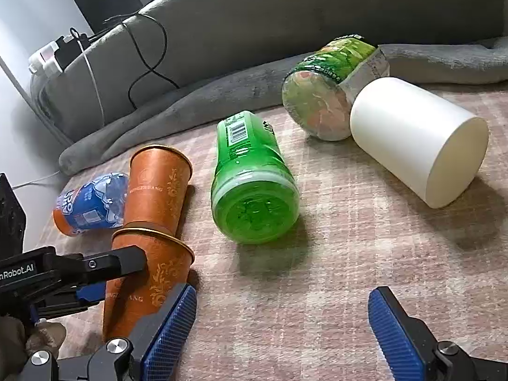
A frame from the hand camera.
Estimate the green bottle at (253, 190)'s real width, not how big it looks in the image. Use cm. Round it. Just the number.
6
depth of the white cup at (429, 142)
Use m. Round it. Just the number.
0.15
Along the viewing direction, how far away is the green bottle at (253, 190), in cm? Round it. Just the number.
19
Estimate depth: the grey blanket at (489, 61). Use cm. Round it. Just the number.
22
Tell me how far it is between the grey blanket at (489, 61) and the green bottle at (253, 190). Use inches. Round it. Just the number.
12
